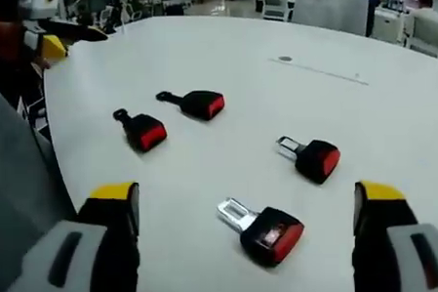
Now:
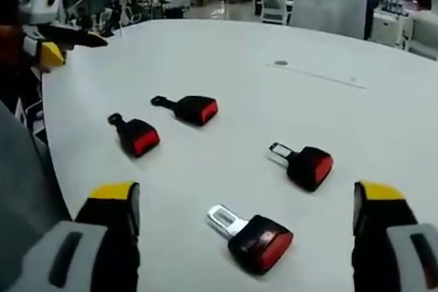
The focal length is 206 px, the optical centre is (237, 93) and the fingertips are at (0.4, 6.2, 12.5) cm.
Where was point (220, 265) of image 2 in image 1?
[231, 258]
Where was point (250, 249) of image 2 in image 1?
[262, 241]
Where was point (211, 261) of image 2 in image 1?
[221, 255]
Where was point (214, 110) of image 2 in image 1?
[220, 105]
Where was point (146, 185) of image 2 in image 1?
[147, 184]
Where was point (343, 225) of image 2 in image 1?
[346, 222]
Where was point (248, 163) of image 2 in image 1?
[255, 157]
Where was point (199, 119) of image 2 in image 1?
[206, 114]
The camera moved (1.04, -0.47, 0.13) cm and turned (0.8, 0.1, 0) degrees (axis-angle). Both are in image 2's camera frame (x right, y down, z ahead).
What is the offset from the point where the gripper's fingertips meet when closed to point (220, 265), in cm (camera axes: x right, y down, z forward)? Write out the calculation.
Match in image 1: (231, 258)
Lens distortion: too large to triangulate
Depth: about 14.3 cm
Right of the camera: about -1.6 cm
Down from the camera: about 16.2 cm
From the fingertips = (right, down, depth) - fingertips = (-1.6, 16.2, 14.3) - (0.4, 6.2, 12.5) = (-2.0, 10.0, 1.8) cm
Between the fingers? no
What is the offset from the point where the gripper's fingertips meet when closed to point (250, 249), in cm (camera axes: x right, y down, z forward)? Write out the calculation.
Match in image 1: (262, 241)
Lens distortion: too large to triangulate
Depth: about 14.0 cm
Right of the camera: about 1.1 cm
Down from the camera: about 13.4 cm
From the fingertips = (right, down, depth) - fingertips = (1.1, 13.4, 14.0) - (0.4, 6.2, 12.5) = (0.7, 7.2, 1.5) cm
Between the fingers? no
